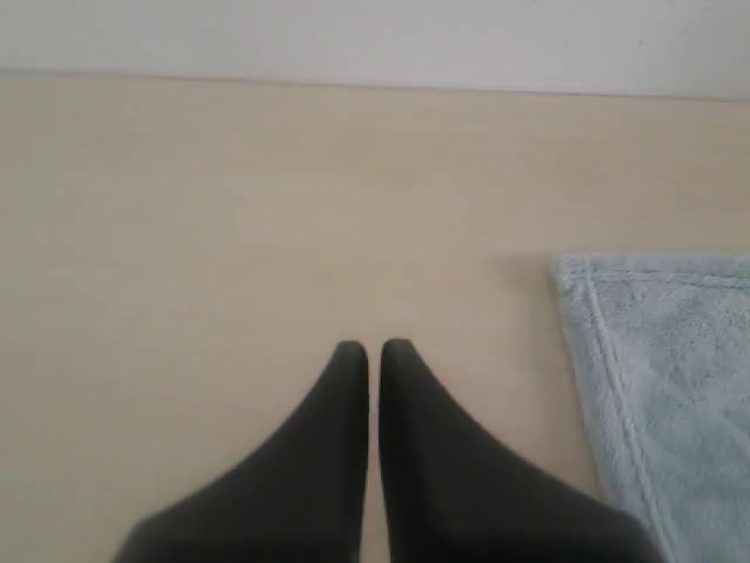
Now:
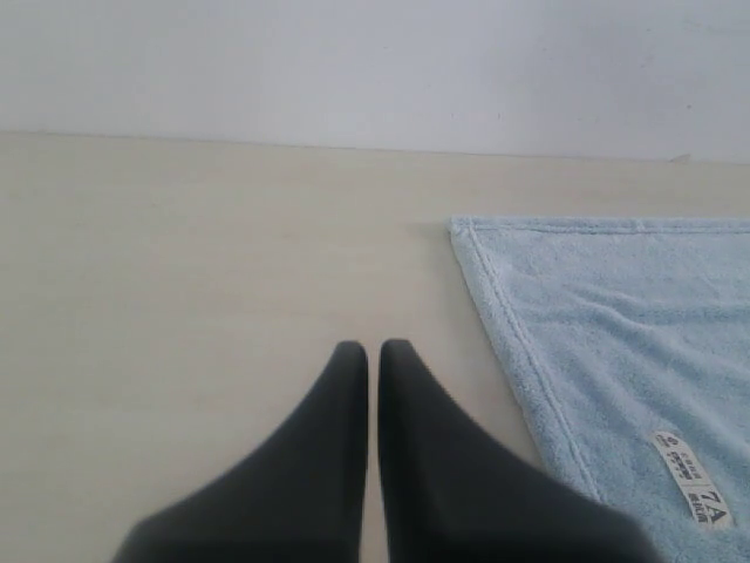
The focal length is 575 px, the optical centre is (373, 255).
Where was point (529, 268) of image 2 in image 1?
[676, 374]
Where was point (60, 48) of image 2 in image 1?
out of view
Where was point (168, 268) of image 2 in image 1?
[174, 353]
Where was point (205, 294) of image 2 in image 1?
[220, 411]
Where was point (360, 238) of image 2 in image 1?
[428, 294]
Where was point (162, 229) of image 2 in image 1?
[169, 272]
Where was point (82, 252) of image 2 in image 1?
[70, 319]
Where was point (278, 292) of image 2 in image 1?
hidden
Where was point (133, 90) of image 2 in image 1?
[124, 22]
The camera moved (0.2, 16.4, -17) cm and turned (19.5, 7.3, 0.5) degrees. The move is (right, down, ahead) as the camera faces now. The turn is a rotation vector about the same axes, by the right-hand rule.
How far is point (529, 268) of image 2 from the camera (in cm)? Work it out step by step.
Same point in image 1: (676, 374)
Lens distortion: small
Without the rotation = (676, 374) rotated by (-19.5, -7.3, -0.5) degrees = (623, 585)
Shift in y = 585 − 268 = 317 px
Pixels from centre = 585 − 255 = 330 px
Depth = (focal length × move down − pixels from centre × move ahead) / shift = (575 × 16.4 − 330 × (-17)) / 317 = (9430 − (-5610)) / 317 = 15040 / 317 = 47.4 cm
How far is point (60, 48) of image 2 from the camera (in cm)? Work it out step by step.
Same point in image 1: out of view, so can't triangulate
Depth ≈ 63.9 cm
